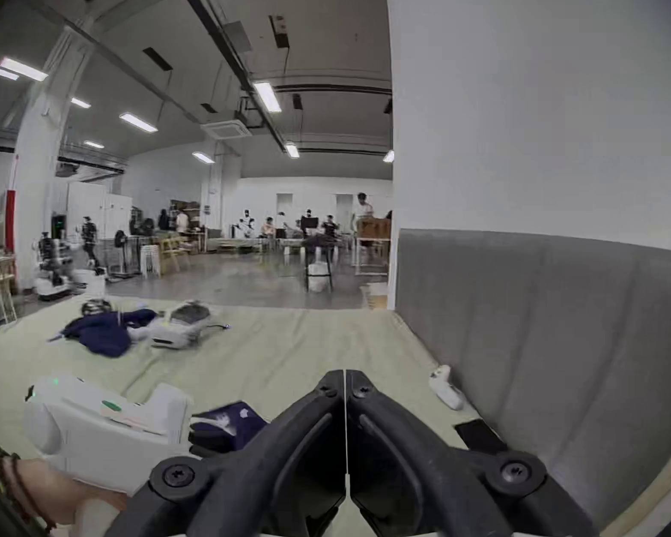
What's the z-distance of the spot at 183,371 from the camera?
21.1 in
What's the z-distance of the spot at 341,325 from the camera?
36.3 in
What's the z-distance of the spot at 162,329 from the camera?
24.6 in
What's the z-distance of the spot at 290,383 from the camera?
21.4 in
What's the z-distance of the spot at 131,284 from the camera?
122.6 in
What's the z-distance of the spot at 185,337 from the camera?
26.9 in
